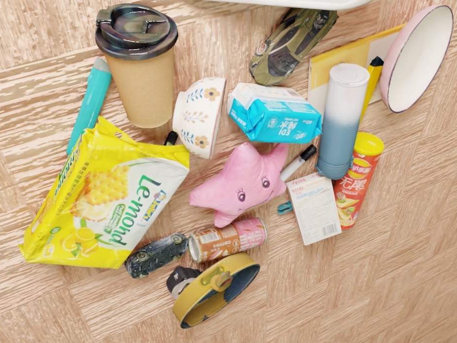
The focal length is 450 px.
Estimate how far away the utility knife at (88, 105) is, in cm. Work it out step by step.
Opposite edges: (102, 58), (69, 154)
Real size across the view: about 13.2 cm
Apparent size = sqrt((102 - 69)^2 + (154 - 58)^2) = 102 px
Distance = focal length * real size / apparent size = 450 * 13.2 / 102 = 58.2 cm
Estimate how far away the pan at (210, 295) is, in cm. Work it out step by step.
Opposite edges: (176, 318), (252, 259)
Real size across the view: about 17.7 cm
Apparent size = sqrt((252 - 176)^2 + (318 - 259)^2) = 96 px
Distance = focal length * real size / apparent size = 450 * 17.7 / 96 = 83.0 cm
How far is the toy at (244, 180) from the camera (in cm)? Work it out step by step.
Opposite edges: (189, 204), (288, 147)
Real size across the view: about 19.2 cm
Apparent size = sqrt((288 - 189)^2 + (204 - 147)^2) = 114 px
Distance = focal length * real size / apparent size = 450 * 19.2 / 114 = 75.8 cm
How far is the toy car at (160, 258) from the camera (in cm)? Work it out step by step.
Opposite edges: (127, 271), (186, 238)
Real size across the view: about 12.1 cm
Apparent size = sqrt((186 - 127)^2 + (271 - 238)^2) = 68 px
Distance = focal length * real size / apparent size = 450 * 12.1 / 68 = 80.1 cm
